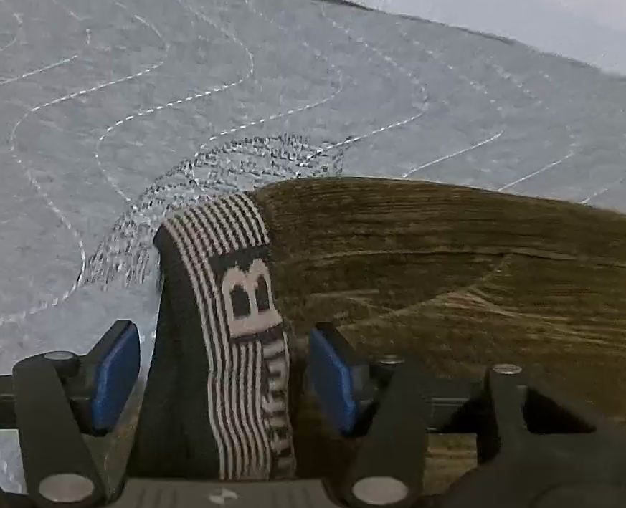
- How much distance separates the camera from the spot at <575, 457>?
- The camera is 70 mm from the spot at <575, 457>.
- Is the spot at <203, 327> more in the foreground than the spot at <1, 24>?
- Yes.
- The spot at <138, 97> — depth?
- The depth is 284 mm.
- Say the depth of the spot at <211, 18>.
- It's about 324 mm away.
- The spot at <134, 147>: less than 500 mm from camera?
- Yes.
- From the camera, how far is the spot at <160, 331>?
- Maybe 208 mm.
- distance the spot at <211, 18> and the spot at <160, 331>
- Estimated: 218 mm.
